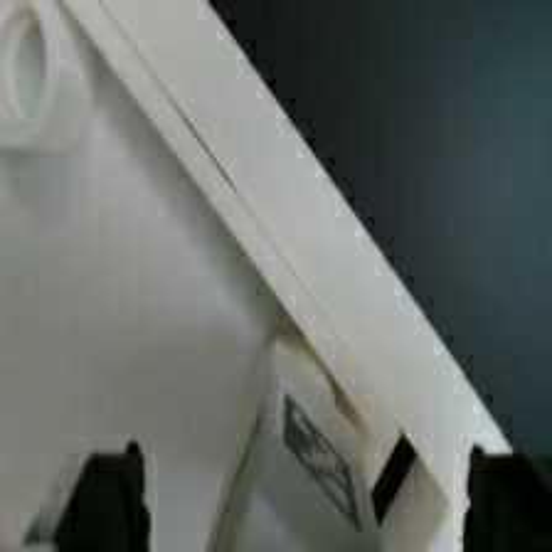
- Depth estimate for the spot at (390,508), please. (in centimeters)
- The camera's distance to the spot at (390,508) comes out to 14.9 cm.
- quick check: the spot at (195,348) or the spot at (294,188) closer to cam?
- Checking the spot at (195,348) against the spot at (294,188), the one with less depth is the spot at (294,188).
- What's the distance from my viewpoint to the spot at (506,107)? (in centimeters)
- The camera is separated from the spot at (506,107) by 14.4 cm.
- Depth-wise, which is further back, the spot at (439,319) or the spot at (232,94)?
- Out of the spot at (439,319) and the spot at (232,94), the one further from the camera is the spot at (439,319).
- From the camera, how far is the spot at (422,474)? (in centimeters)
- In this image, the depth of the spot at (422,474) is roughly 13.8 cm.
